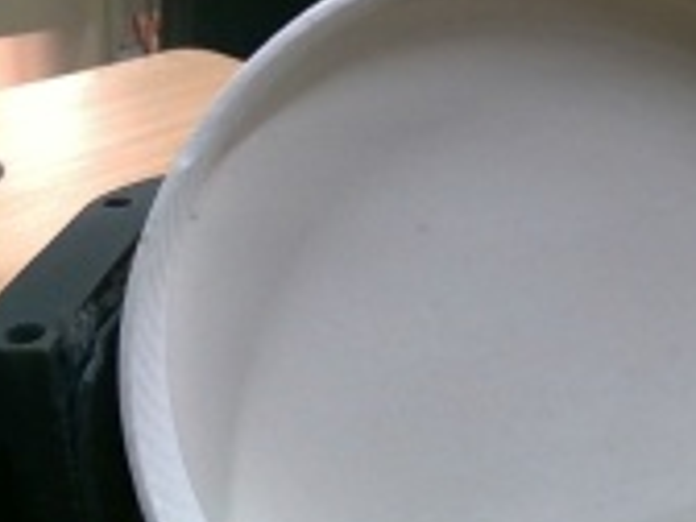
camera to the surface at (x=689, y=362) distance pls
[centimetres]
About 8.0 centimetres.
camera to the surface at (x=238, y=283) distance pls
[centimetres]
About 8.3 centimetres.
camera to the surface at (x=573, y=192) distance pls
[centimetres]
About 8.1 centimetres.
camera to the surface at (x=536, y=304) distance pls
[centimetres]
About 8.2 centimetres.
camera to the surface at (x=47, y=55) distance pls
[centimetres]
About 199.6 centimetres.
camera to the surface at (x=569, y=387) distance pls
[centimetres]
About 8.1 centimetres.
